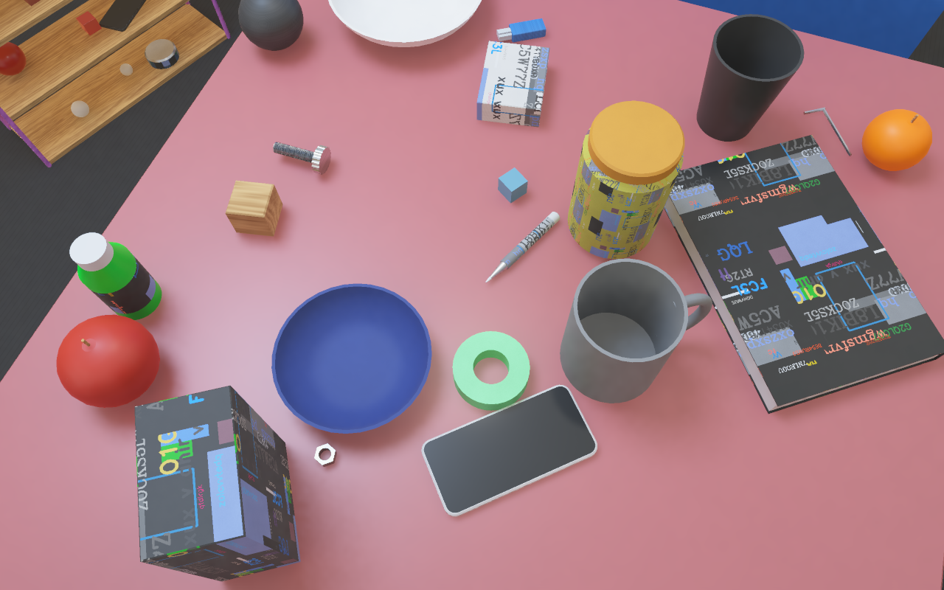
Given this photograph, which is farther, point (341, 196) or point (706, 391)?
point (341, 196)

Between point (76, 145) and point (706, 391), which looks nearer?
point (706, 391)

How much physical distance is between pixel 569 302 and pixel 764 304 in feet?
0.574

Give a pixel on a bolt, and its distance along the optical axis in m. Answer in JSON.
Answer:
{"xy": [307, 155], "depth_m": 0.735}

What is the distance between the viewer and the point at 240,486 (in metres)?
0.458

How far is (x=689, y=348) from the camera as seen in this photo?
66.2cm

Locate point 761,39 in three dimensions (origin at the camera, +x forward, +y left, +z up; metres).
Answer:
(0.716, -0.287, 0.253)

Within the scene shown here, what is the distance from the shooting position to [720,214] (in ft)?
2.286

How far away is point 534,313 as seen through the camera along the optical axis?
0.678 meters

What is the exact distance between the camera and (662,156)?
23.06 inches

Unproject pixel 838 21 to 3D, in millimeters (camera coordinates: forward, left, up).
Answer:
(1114, -565, 421)

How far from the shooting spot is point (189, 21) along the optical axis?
2.078m

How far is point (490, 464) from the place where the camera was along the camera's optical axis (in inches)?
23.97

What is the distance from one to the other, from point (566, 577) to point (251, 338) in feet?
1.138

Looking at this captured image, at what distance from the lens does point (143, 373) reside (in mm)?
607

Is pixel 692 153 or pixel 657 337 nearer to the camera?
pixel 657 337

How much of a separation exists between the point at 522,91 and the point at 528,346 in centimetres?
27.8

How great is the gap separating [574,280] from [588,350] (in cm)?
14.0

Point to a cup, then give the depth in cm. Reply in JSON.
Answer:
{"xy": [751, 57], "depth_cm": 73.5}
